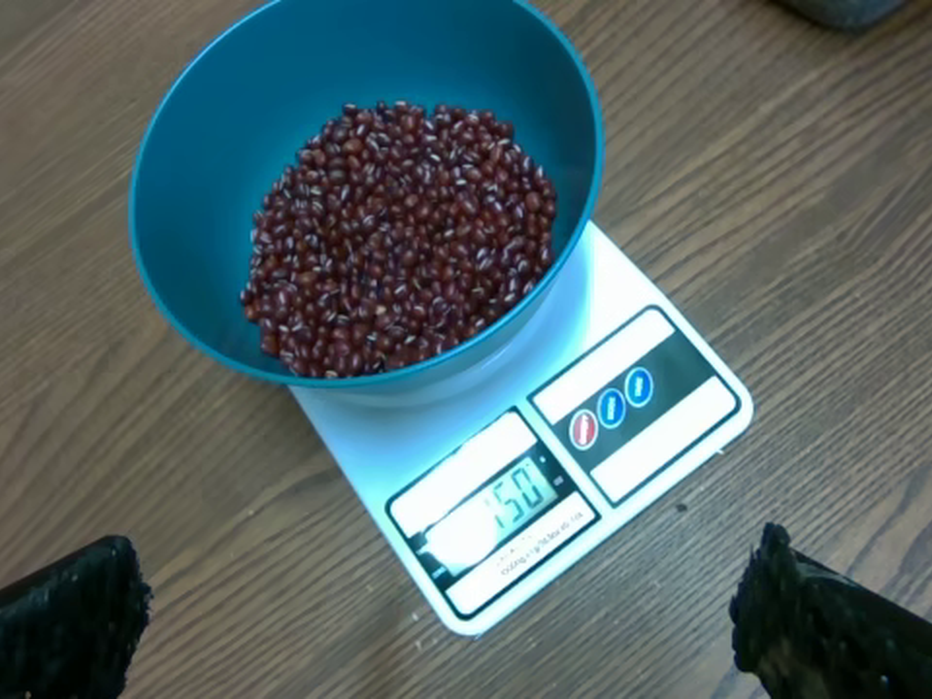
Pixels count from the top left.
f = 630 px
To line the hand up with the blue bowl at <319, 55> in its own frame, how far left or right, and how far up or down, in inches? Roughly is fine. Left: 2 in and up: 3 in.
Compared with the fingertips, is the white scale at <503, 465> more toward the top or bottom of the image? Top.
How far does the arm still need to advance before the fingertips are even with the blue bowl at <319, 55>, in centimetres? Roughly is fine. 22 cm.
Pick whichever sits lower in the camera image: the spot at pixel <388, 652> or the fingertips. The spot at pixel <388, 652>.
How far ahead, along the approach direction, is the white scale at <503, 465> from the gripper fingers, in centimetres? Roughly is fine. 14 cm.
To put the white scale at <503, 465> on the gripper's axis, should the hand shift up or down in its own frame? Down.
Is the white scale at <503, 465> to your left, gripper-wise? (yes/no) No.
